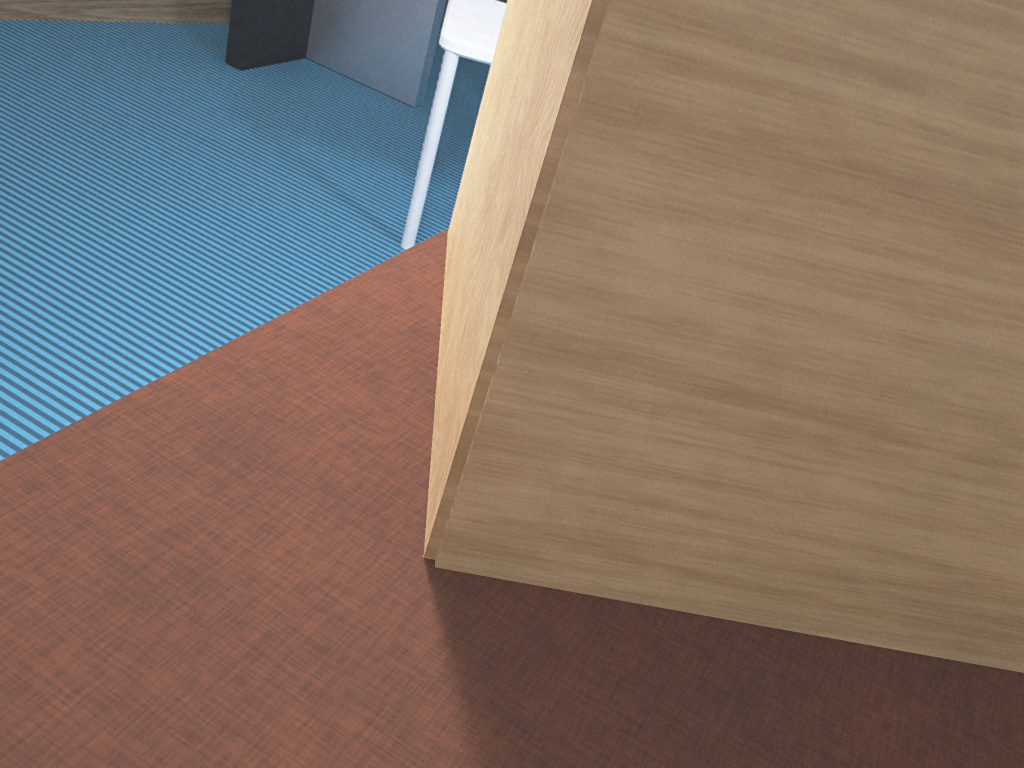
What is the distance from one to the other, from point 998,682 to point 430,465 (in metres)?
0.224

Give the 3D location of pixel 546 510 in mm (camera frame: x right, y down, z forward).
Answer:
(11, 41, 318)

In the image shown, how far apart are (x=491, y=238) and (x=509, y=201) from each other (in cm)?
2.9

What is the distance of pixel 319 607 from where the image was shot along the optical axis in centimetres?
30.4

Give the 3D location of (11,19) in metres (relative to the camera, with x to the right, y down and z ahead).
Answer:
(-1.324, -0.964, 2.601)

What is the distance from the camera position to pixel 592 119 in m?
0.246

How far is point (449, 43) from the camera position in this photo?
1.885 m

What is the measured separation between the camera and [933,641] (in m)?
0.357

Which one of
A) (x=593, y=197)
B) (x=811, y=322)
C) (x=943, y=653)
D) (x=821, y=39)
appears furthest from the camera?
(x=943, y=653)

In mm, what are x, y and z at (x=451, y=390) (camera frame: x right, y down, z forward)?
(-22, 2, 357)

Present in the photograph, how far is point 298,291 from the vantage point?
1.866m

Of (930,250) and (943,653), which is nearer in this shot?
(930,250)

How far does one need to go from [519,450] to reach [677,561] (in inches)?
2.84

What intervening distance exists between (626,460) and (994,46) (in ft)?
0.492

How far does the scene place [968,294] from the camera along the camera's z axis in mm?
277

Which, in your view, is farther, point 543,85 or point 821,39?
point 543,85

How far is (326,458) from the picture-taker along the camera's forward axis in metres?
0.362

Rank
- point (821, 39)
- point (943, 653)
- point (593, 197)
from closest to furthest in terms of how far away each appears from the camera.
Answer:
point (821, 39)
point (593, 197)
point (943, 653)

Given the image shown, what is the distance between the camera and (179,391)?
371 millimetres

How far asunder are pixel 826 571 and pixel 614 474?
3.43 inches

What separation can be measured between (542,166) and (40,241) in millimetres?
1750

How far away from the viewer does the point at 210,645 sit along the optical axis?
28.2 centimetres
